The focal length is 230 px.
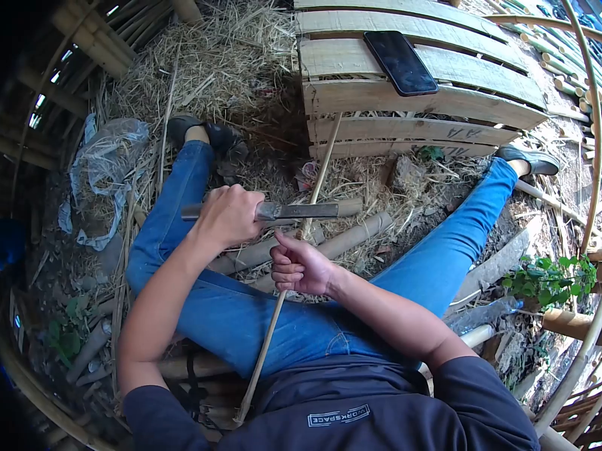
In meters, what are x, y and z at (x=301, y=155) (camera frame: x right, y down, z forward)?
(-0.001, -0.203, 0.649)

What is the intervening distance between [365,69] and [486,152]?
571 mm

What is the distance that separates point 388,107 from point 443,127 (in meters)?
0.177

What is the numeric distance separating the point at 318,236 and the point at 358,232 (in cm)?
10.2

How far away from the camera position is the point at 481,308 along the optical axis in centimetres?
49.4

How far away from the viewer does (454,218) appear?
0.495 meters

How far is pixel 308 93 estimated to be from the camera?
13.25 inches

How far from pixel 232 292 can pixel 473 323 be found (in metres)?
0.678

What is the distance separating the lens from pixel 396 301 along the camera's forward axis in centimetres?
33.7

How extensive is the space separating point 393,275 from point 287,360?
0.268 metres

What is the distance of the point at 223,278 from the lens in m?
0.456

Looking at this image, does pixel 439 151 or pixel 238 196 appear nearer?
pixel 238 196

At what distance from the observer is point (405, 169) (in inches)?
22.54

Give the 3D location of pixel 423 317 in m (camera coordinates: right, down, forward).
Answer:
(0.191, 0.147, 0.308)

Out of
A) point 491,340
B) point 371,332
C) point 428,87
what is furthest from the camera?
point 491,340

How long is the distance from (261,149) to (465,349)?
714 millimetres

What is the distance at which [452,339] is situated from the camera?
286 millimetres

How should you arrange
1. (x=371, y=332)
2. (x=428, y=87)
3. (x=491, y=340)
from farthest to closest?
(x=491, y=340) → (x=371, y=332) → (x=428, y=87)

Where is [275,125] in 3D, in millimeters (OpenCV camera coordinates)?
(-89, -314, 682)

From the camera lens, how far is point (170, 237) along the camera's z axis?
47.4 cm

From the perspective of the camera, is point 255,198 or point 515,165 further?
point 515,165

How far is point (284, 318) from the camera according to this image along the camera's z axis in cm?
42.0

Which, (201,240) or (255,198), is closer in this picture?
(201,240)
